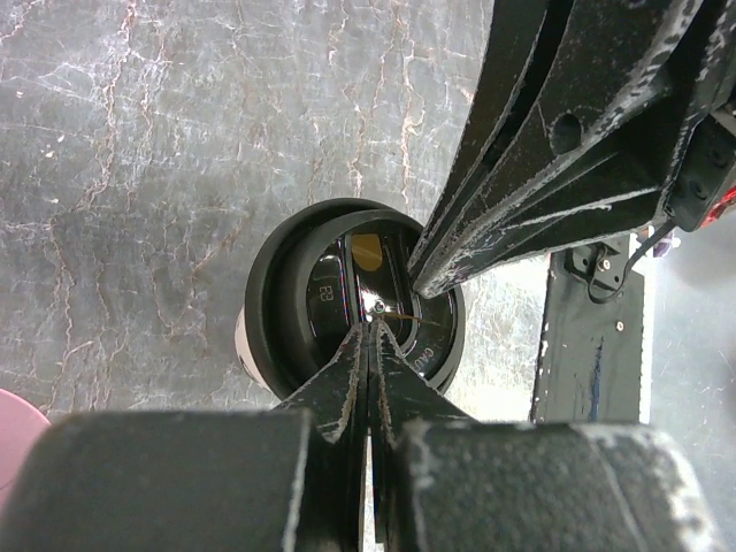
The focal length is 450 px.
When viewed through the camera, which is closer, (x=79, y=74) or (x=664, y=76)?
(x=664, y=76)

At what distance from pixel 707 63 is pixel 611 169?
0.158 feet

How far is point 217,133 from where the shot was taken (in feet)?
0.89

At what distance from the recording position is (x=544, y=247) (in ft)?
0.49

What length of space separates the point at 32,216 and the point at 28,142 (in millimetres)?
40

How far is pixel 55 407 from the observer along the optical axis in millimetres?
210

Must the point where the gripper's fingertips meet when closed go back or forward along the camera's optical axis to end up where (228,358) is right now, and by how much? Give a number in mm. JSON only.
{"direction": "forward", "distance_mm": 99}

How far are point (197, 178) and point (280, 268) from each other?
143 millimetres

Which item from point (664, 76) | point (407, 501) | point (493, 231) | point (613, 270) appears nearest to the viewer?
point (407, 501)

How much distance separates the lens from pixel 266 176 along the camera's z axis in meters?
0.28

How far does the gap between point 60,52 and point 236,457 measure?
0.30m

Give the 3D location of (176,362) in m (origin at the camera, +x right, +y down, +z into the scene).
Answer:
(-0.104, 0.045, 0.236)

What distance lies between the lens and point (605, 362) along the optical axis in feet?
1.24

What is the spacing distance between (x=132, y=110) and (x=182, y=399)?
0.16 m

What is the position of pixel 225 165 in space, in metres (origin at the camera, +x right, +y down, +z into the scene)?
(-0.090, -0.068, 0.271)

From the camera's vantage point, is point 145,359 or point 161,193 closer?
point 145,359

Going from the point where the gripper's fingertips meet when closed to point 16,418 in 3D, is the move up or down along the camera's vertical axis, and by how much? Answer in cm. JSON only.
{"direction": "down", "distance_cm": 4.4}

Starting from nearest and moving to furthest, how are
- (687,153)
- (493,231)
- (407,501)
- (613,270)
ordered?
(407,501)
(687,153)
(493,231)
(613,270)

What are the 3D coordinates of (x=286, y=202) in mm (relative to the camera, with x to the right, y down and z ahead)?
(-55, -47, 283)

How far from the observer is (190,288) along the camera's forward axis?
247mm

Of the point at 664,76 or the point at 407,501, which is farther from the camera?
the point at 664,76

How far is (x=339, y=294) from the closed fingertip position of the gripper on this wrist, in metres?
0.02

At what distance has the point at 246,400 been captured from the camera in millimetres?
248

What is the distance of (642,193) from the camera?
0.14 meters

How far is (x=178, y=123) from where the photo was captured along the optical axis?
0.26 metres

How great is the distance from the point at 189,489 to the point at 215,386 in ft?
0.74

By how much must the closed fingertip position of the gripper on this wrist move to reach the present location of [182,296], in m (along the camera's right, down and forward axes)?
(-0.103, -0.009, 0.095)
